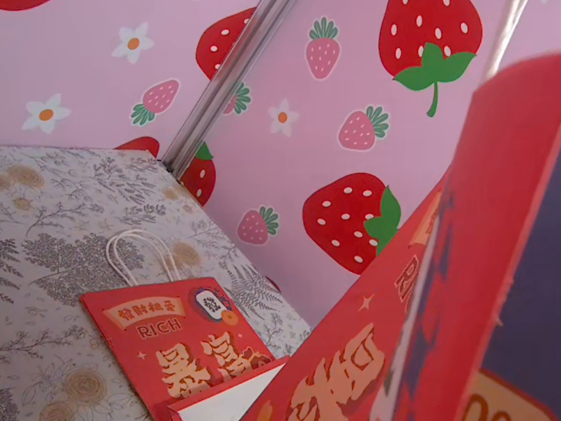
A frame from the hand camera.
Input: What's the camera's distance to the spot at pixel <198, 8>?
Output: The spot at pixel <198, 8> sits about 75.3 centimetres away.
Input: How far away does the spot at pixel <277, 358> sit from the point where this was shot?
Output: I'd say 68.1 centimetres.
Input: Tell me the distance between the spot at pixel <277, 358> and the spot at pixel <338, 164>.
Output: It's about 31.7 centimetres.
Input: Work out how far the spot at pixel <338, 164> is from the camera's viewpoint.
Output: The depth is 80.9 centimetres.
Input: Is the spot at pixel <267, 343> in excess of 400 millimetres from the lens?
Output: Yes
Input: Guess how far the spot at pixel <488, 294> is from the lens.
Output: 5.5 centimetres from the camera.
